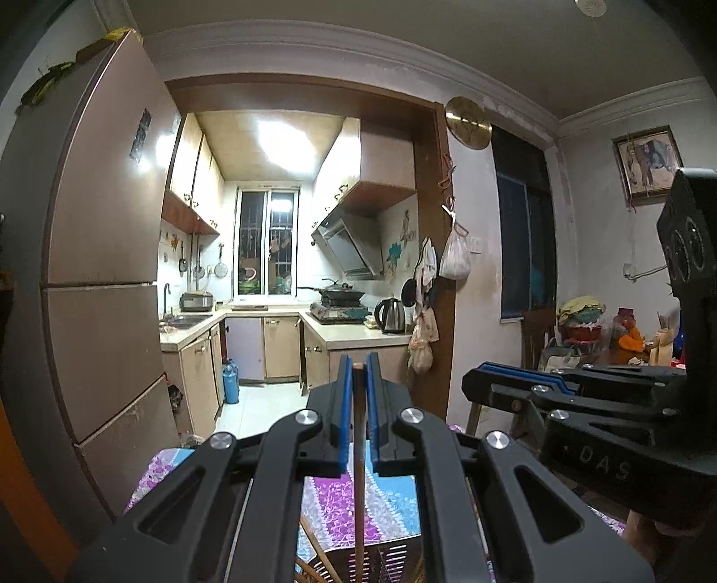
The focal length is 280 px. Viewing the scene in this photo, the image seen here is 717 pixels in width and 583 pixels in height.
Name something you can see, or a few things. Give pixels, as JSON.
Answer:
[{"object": "perforated utensil holder", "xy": [395, 561]}, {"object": "pale wooden chopstick", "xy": [359, 471]}]

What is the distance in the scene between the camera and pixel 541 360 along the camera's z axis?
146.0 centimetres

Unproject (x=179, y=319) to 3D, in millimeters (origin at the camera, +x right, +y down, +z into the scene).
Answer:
(-1467, 186, 1886)

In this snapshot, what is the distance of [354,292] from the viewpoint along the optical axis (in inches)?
81.82

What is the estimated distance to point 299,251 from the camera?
332.5 cm

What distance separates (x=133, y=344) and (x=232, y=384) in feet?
5.918

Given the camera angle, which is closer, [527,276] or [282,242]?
[527,276]

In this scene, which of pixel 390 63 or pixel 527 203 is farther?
pixel 527 203

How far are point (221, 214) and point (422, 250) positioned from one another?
2.553 metres

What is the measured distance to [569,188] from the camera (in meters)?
1.689

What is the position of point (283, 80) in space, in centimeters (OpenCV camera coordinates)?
(-36.9, -105.7, 99.6)

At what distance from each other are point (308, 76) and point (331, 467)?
151.9 centimetres

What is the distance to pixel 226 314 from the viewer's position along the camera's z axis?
2.558m

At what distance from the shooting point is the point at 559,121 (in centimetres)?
153.2

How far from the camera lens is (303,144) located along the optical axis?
2181 mm

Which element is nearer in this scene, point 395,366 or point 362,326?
point 395,366

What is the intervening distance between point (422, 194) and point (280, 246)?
2246mm

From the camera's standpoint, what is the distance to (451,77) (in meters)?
1.286
